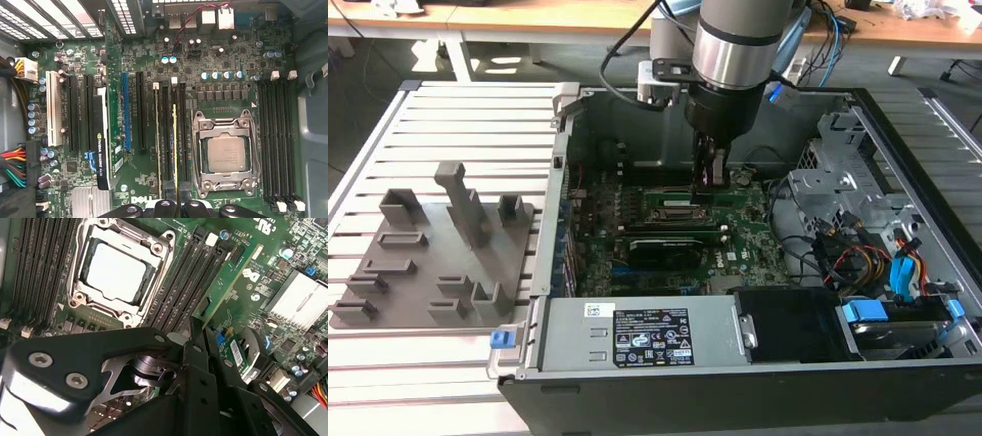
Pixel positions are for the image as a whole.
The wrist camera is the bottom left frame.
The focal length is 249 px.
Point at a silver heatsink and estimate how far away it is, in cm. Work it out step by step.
Location: (300, 300)
Endpoints: (286, 322), (316, 282)
Size in pixels = sqrt((316 - 286)**2 + (322 - 282)**2) = 50 px
Real size ~ 4.3 cm
Depth = focal length * real size / size in pixels = 249 * 4.3 / 50 = 21.4 cm
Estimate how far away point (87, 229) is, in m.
0.196
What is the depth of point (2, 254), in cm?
20.8
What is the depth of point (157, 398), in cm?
8.9
